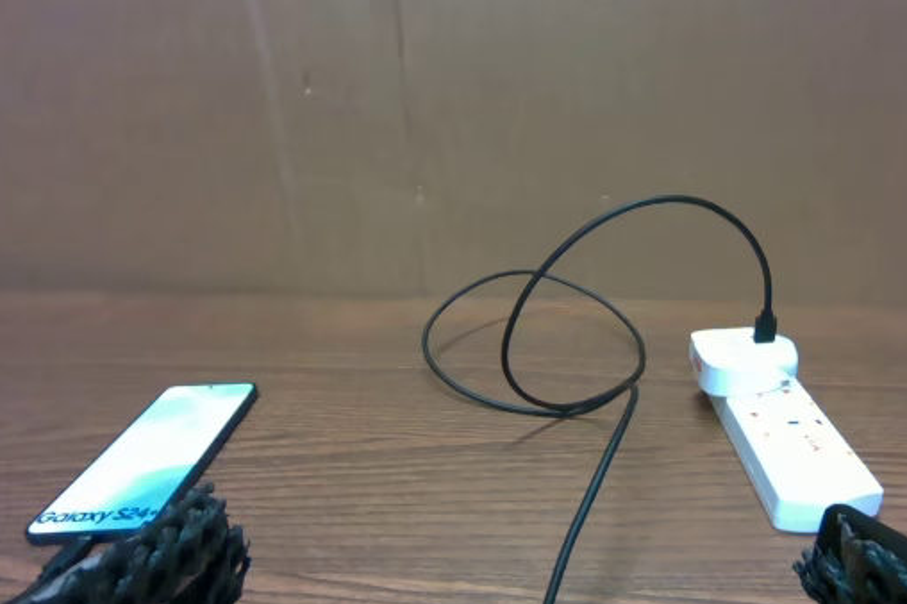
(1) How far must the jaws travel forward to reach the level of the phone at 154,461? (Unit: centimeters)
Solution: 23.6 cm.
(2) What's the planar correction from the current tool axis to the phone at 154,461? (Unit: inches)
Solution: Left: 10.1 in, down: 6.9 in.
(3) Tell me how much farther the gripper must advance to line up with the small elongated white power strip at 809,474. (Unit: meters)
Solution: 0.197 m.
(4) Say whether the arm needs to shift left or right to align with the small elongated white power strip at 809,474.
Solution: Right.
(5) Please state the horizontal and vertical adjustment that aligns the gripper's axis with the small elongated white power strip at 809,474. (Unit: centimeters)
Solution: Right: 15.8 cm, down: 15.0 cm.
